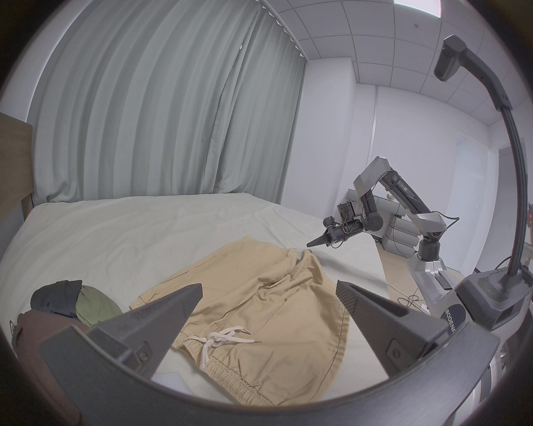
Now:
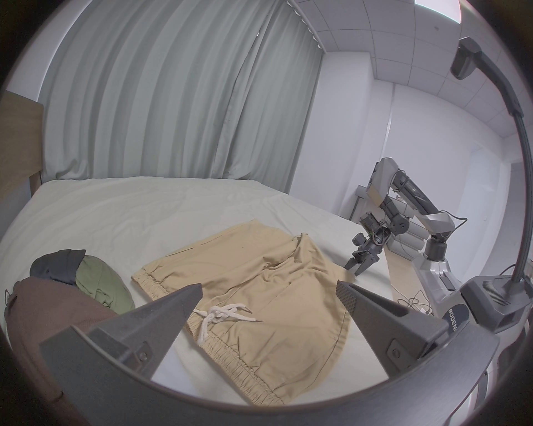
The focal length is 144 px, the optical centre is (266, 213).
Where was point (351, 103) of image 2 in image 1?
[335, 109]
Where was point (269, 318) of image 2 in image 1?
[267, 337]
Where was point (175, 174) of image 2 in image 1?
[165, 192]
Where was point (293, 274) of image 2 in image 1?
[289, 291]
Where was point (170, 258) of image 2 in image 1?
[165, 285]
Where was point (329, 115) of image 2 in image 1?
[315, 123]
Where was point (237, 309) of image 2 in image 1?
[235, 332]
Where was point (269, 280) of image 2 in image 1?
[265, 299]
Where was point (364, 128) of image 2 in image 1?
[350, 132]
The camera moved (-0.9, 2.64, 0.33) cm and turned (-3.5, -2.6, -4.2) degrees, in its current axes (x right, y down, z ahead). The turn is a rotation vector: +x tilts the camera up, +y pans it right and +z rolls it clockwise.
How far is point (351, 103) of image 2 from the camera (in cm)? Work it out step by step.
In image 1: (335, 109)
Lens distortion: too large to triangulate
Estimated depth ≈ 156.5 cm
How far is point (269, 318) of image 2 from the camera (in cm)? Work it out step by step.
In image 1: (267, 337)
Lens distortion: too large to triangulate
Estimated depth ≈ 22.6 cm
